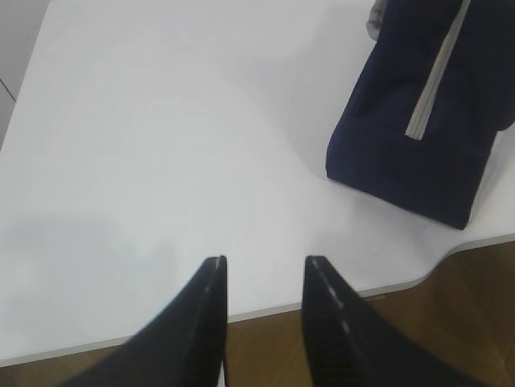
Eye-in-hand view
Prompt: Please find the distance between the grey zipper at <417, 125> and the gripper's fingertips. [cm] Just the number.
Response: 23.2

